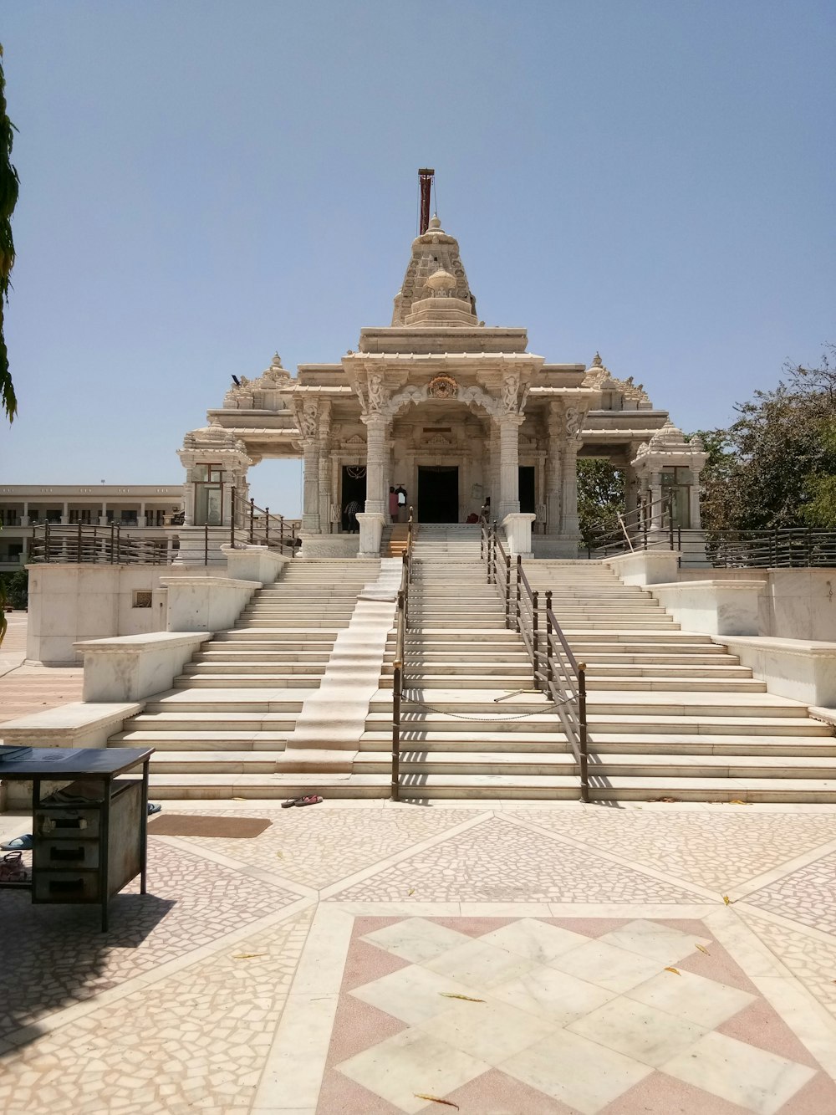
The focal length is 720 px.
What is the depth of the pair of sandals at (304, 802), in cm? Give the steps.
Opposite edges: (281, 805), (322, 798)
Physical span ≈ 40.1 cm
Span in pixels = √((322 − 281)² + (805 − 798)²) = 42 px
Depth = focal length × physical span ÷ span in pixels = 720 × 40.1 ÷ 42 = 687.4 cm
